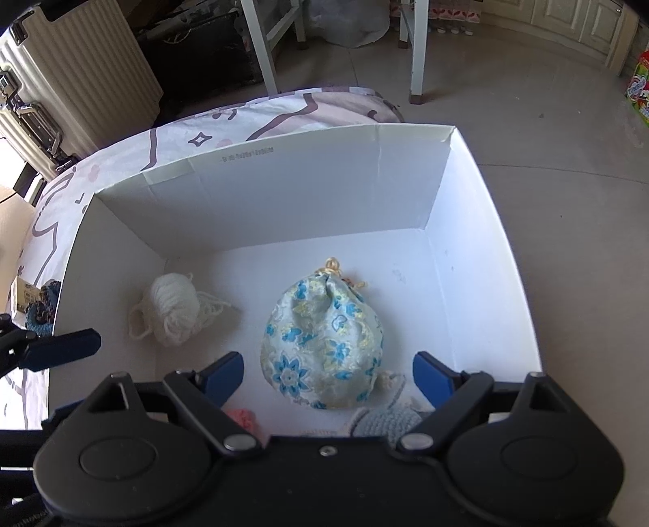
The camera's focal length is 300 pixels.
Q1. How far away from the viewer does the white box at (284, 211) sit? Answer in cm. No need to be exact. Digits only.
A1. 23

Q2. Relative to the camera, is the floral pouch at (325, 341) farther off than the surface at (515, 230)?
A2. No

Q3. The surface at (149, 398) is how far from the camera? Answer in cm. No need to be exact. Digits only.
A3. 8

Q4. How far is the white box at (284, 211) to the surface at (193, 334)? Answer in cm. No need to be exact. Digits only.
A4. 13

Q5. how far apart the floral pouch at (325, 341) and the surface at (145, 242)
Answer in cm. No need to be exact. Digits only.
A5. 19

Q6. I'd like the distance from the camera to the surface at (228, 93). Answer in cm. No need to be exact. Digits only.
A6. 69

Q7. Estimate the real-world distance between the surface at (228, 93) and the surface at (515, 230). Answer in cm. No need to be exact. Digits only.
A7. 79

